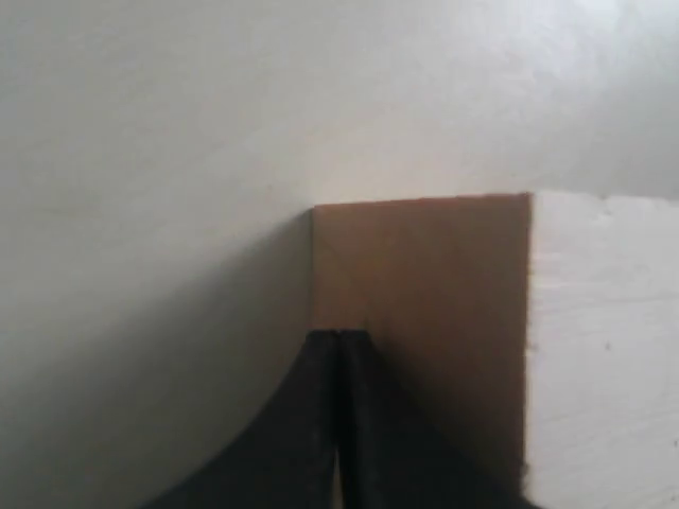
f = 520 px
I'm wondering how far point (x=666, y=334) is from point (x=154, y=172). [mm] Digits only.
117

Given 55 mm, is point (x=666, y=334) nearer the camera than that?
no

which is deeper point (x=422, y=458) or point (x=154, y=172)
point (x=154, y=172)

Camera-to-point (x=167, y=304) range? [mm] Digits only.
133

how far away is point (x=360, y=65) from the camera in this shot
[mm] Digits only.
160

